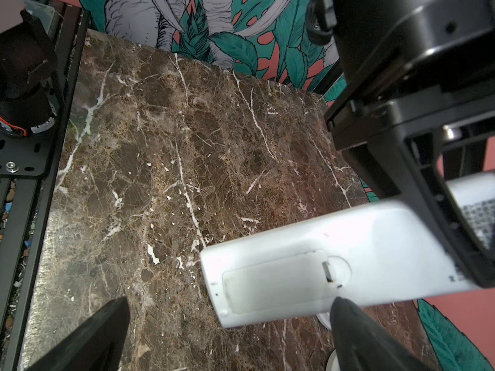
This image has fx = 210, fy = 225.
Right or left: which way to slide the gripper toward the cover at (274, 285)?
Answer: Relative to the gripper, the cover at (274, 285) is on the right.
